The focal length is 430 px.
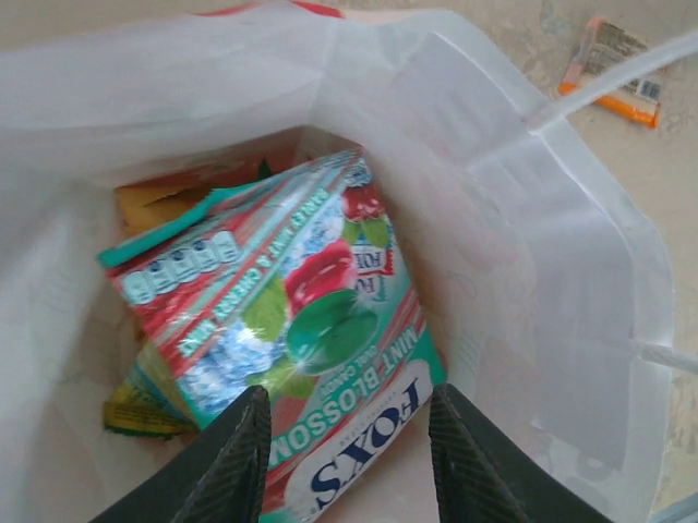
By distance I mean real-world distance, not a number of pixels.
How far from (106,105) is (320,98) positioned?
8.8 cm

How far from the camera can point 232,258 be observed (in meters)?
0.17

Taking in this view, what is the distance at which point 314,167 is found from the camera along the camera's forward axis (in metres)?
0.20

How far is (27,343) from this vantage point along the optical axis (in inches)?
6.60

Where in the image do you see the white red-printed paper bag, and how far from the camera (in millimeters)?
[545, 272], 147 millimeters

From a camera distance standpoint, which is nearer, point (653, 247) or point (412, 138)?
point (653, 247)

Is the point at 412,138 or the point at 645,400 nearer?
the point at 645,400

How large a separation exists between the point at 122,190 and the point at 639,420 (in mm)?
248

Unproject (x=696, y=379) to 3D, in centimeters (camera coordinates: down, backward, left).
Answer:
(11.9, -41.3, -34.6)

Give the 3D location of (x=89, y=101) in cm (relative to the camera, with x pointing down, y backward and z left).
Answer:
(-4.4, -11.9, 7.2)

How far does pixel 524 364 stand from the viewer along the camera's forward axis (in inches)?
6.44

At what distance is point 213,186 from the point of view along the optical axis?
0.26 metres

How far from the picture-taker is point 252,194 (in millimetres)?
182

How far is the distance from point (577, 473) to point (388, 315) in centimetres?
10.1

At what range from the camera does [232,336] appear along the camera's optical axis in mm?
163

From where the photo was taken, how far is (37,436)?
16.6 cm

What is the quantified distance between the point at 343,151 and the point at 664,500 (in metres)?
0.46

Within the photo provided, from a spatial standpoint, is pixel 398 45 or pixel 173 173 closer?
pixel 398 45
